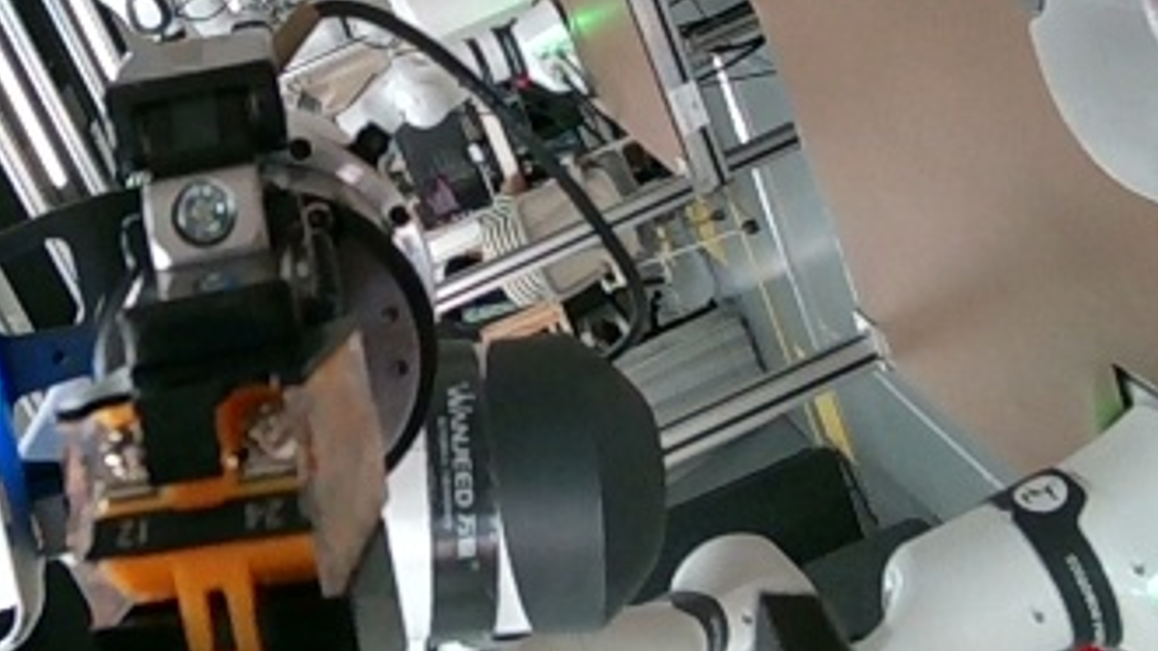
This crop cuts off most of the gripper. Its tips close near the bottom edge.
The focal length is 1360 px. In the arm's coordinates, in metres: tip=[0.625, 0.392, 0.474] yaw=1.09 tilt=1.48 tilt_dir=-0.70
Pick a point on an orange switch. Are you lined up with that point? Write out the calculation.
Orange switch: at (208, 544)
Going straight down, the gripper lands: right of the image
Error right in the image ≈ -0.015 m
Error up in the image ≈ -0.012 m
Image right, in the arm's axes = (cos(yaw), sin(yaw)) = (cos(1.09), sin(1.09)) = (0.462, 0.887)
Image up, in the arm's axes = (-sin(yaw), cos(yaw)) = (-0.887, 0.462)
Move = error right * image right + error up * image up = -0.015 * (0.462, 0.887) + (-0.012) * (-0.887, 0.462) = (0.004, -0.019) m
Target = tip + move = (0.625, 0.392) + (0.004, -0.019) = (0.629, 0.373) m
Distance to move = sqrt(0.004^2 + (-0.019)^2) = 0.019 m
Lined up (within 0.02 m)? 0.019 < 0.02, so yes
